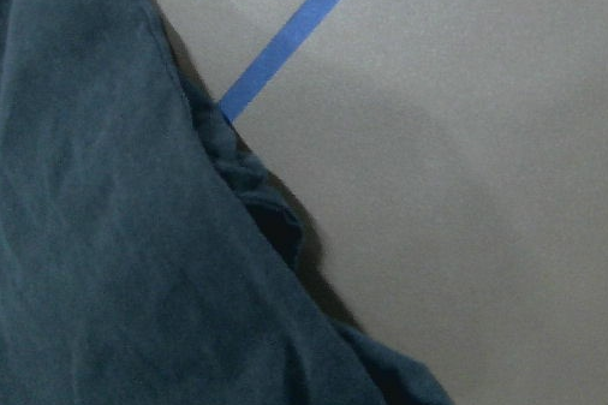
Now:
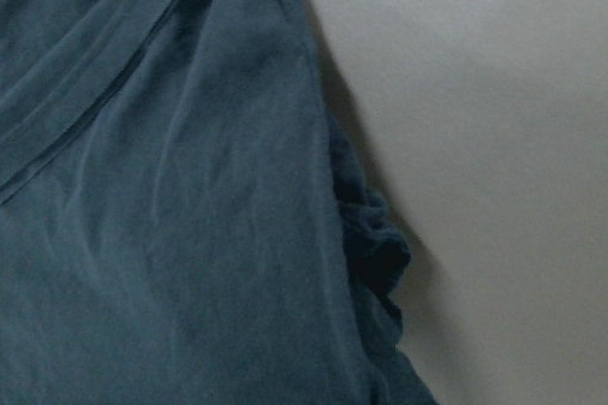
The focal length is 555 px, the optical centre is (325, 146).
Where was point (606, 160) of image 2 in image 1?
out of view
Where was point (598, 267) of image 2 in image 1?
out of view
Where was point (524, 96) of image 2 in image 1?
out of view
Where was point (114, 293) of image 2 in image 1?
out of view
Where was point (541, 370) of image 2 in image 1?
out of view
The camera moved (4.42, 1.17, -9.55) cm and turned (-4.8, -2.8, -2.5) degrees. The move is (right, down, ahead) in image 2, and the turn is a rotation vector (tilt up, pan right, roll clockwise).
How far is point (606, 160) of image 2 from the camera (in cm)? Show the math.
Same point in image 1: out of view, so can't triangulate
Depth by eye ~ 22.7 cm
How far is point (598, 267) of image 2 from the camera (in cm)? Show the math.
Same point in image 1: out of view, so can't triangulate
Depth by eye ~ 22.8 cm
